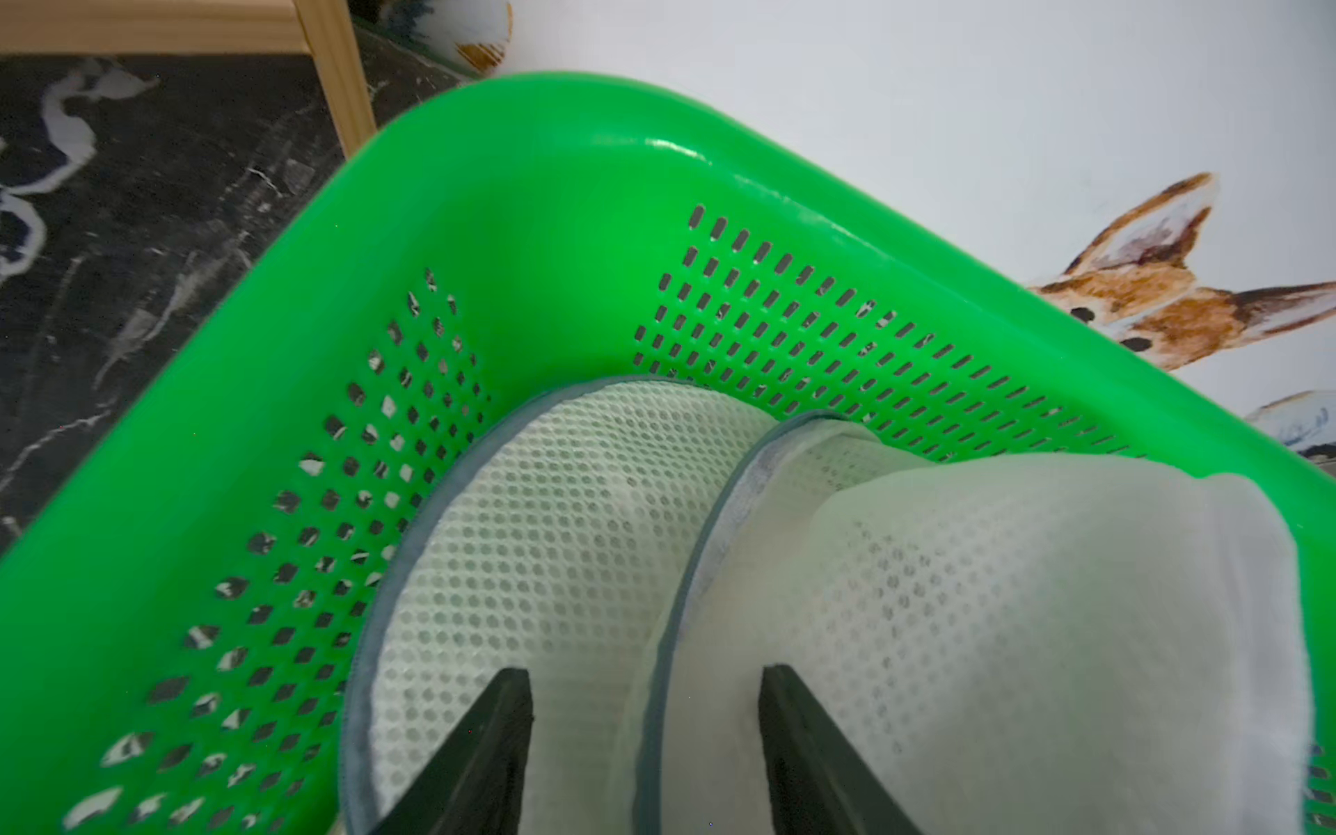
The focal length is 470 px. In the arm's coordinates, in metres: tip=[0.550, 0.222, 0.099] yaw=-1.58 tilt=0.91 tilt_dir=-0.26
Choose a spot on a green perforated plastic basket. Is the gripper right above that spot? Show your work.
Green perforated plastic basket: pixel (563, 230)
Where the gripper would land: (637, 685)
Error right in the picture ≈ -0.025 m
Error up in the picture ≈ 0.114 m
Picture right, in the arm's axes = (cos(yaw), sin(yaw)) = (cos(-1.58), sin(-1.58)) = (-0.009, -1.000)
Picture up, in the arm's axes = (-sin(yaw), cos(yaw)) = (1.000, -0.009)
Move = error right * picture right + error up * picture up = -0.025 * (-0.009, -1.000) + 0.114 * (1.000, -0.009) = (0.114, 0.024) m
Target = tip + move = (0.550, 0.222) + (0.114, 0.024) = (0.664, 0.246) m
Distance to move = sqrt(0.114^2 + 0.024^2) = 0.116 m
Lined up (within 0.02 m)? 0.116 >= 0.02, so no
